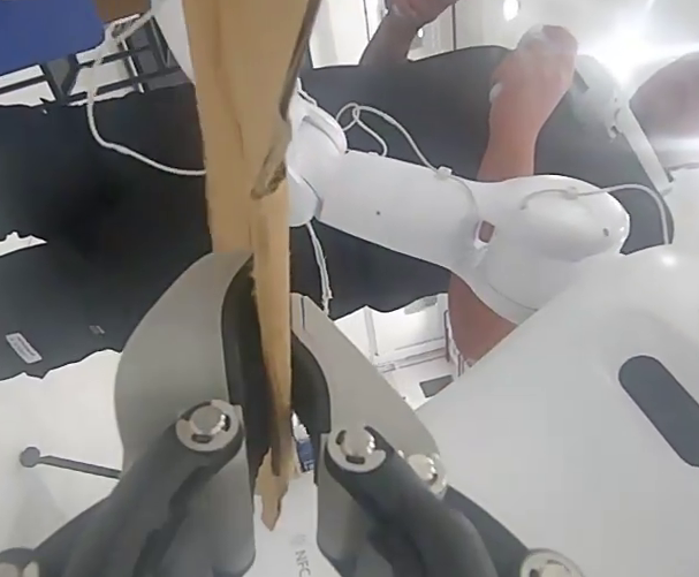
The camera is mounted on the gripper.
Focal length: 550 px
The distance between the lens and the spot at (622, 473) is 30 centimeters.
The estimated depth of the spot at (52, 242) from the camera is 79 centimeters.
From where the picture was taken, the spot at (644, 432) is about 31 centimeters away.
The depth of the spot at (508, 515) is 31 centimeters.
